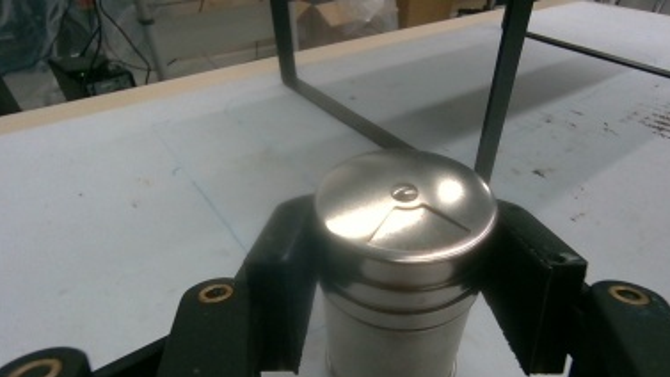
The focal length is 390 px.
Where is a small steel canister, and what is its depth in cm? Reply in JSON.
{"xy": [407, 207], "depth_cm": 7.1}
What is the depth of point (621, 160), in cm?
24.6
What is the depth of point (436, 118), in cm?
28.8
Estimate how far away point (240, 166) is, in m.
0.237
